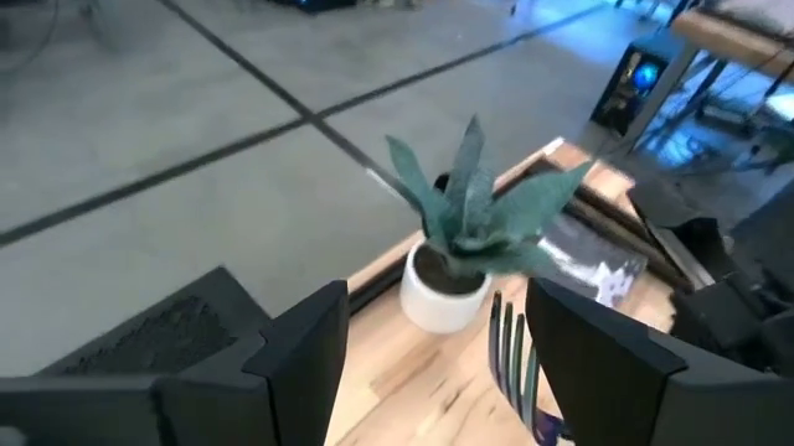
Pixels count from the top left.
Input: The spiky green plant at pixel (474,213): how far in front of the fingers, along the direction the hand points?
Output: 28.5 cm from the fingertips.
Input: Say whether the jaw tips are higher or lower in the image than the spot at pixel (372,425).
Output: The jaw tips are higher in the image.
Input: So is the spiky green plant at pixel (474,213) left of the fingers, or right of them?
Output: Right, I think.
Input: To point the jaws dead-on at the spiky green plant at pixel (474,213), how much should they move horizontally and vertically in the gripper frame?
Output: Move 6.2 cm right and 6.9 cm down.
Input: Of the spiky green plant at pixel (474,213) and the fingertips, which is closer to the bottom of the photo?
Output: The fingertips are closer to the bottom edge than the spiky green plant at pixel (474,213).
